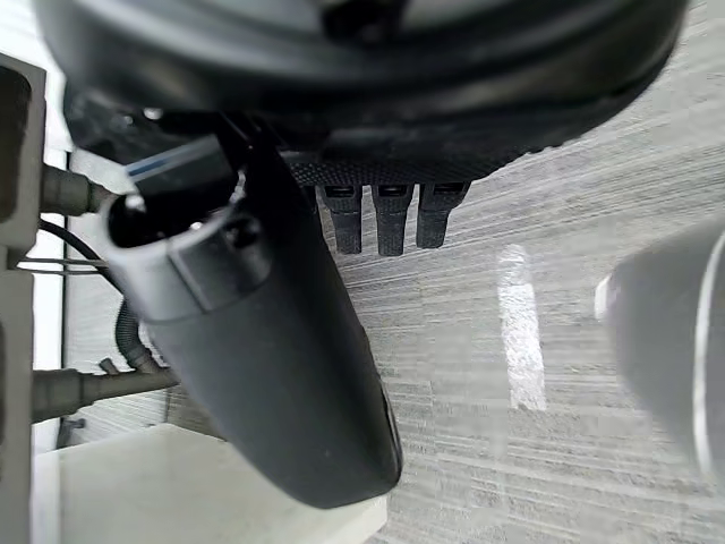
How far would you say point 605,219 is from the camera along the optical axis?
51.2 cm

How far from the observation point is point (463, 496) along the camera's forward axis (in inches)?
24.81

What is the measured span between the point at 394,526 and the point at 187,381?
83.4 cm

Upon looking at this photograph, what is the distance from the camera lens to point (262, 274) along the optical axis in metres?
0.047

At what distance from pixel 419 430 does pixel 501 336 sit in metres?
0.259

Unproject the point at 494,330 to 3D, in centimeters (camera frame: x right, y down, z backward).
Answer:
(22.6, 9.3, -60.9)

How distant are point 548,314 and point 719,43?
430 mm

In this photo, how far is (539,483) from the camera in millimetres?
556

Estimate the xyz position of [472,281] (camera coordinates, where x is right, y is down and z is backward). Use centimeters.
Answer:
(19.6, 0.6, -63.5)

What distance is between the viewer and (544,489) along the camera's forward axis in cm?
55.2

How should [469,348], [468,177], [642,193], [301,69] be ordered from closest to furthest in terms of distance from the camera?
[301,69] → [468,177] → [642,193] → [469,348]

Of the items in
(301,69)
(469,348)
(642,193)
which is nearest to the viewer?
(301,69)

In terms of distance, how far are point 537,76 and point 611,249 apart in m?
0.575

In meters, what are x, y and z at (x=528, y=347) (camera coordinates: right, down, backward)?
(0.271, 0.116, -0.575)

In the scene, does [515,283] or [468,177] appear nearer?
[468,177]

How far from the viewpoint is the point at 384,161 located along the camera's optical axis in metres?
0.075

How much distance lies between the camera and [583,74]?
0.045m

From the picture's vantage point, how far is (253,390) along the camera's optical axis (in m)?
0.054

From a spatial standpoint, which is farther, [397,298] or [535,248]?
[397,298]

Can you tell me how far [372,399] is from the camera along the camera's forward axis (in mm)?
68

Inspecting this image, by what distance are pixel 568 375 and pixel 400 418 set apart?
337mm

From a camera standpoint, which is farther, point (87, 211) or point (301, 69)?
point (87, 211)

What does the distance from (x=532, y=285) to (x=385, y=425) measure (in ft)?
1.864
